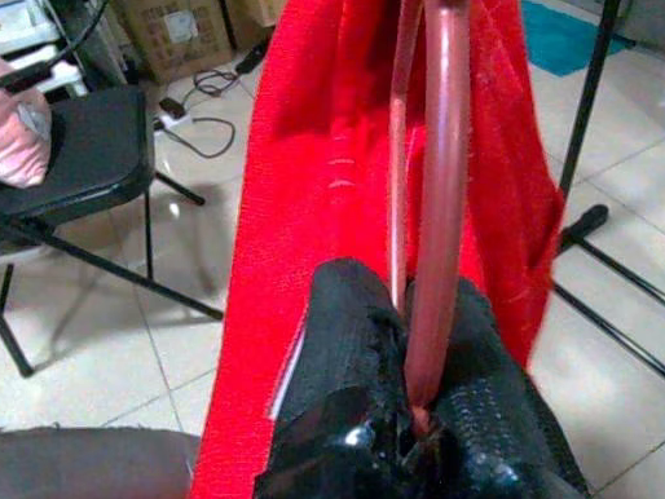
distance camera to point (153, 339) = 113.3 centimetres
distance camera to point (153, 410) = 102.1 centimetres
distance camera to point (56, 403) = 105.9 centimetres
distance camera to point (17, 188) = 92.9 centimetres
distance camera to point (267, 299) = 12.4 centimetres
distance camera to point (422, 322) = 6.0 centimetres
